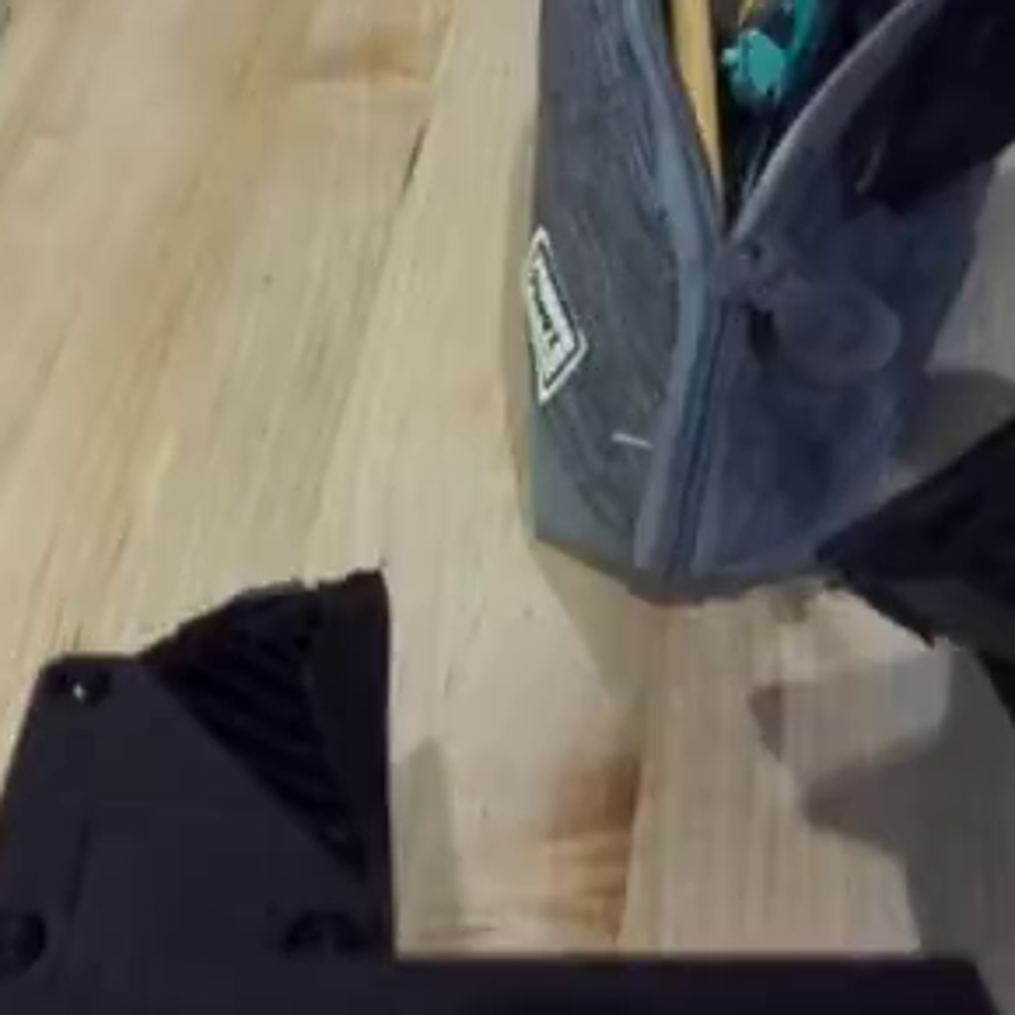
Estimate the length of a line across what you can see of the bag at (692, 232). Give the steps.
Actual size: about 9.7 cm
Edge pixels: (533, 232), (971, 232)
Size in pixels = 971 - 533 = 438 px
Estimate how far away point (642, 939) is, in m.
0.270
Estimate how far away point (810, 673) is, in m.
0.291
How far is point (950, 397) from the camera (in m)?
0.317
